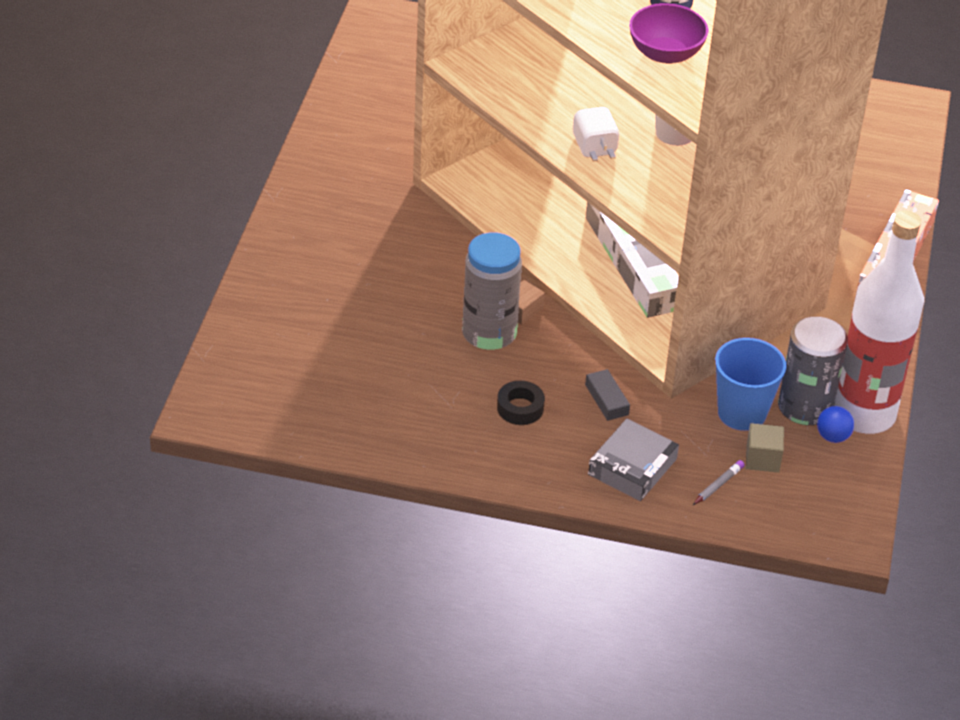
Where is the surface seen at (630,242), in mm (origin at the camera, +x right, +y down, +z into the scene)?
(186, -146, 2881)

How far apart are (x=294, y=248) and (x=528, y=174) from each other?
1.078 feet

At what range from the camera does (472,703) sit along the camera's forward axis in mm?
3262

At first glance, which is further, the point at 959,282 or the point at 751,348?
the point at 959,282

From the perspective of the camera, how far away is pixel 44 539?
344.5 centimetres

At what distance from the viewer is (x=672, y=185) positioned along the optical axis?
107.66 inches

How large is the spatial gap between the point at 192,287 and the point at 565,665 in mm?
975

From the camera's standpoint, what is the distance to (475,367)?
279.7cm

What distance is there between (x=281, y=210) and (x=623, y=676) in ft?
2.794

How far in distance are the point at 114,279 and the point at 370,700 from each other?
96.7cm

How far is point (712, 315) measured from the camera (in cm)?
271.9

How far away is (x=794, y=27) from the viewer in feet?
8.131

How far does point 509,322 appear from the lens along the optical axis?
279.2cm

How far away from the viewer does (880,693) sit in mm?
3305

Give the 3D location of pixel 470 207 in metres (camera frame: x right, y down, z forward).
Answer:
(-0.012, -0.195, 2.981)

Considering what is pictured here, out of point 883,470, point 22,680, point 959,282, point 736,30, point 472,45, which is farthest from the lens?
point 959,282

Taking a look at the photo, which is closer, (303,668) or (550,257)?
(550,257)
